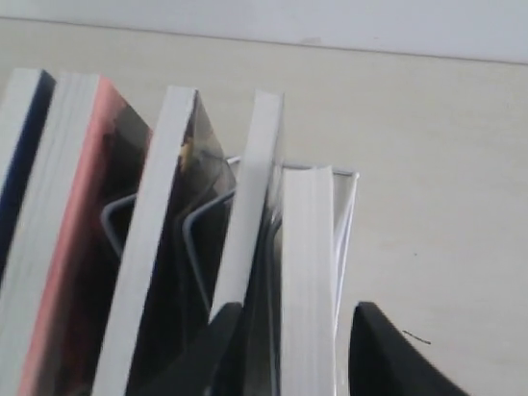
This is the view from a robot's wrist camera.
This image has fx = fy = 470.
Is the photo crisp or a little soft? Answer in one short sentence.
The photo is a little soft, without much fine detail.

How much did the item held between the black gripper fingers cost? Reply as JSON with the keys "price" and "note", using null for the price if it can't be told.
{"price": null, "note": "The photo doesn't show what the item cost."}

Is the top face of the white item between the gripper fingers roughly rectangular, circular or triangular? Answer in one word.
Rectangular

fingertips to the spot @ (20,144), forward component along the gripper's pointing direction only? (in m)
0.088 metres.

